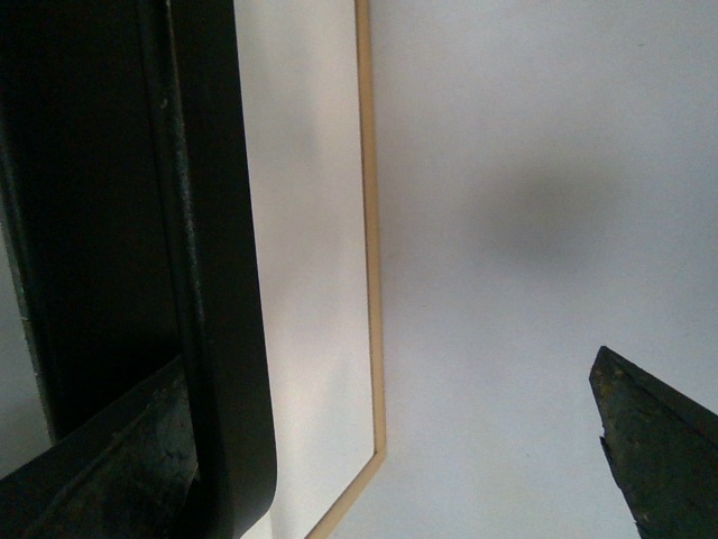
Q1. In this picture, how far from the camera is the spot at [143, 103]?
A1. 8.3 cm

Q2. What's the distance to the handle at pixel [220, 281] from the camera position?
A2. 7.7 cm

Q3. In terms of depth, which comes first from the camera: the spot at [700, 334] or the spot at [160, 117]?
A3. the spot at [160, 117]

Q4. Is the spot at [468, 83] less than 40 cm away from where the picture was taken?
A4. yes

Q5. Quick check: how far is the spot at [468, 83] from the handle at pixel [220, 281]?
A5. 16.4 cm

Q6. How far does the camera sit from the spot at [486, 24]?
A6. 18.8 cm

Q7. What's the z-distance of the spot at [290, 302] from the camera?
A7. 17.3 cm

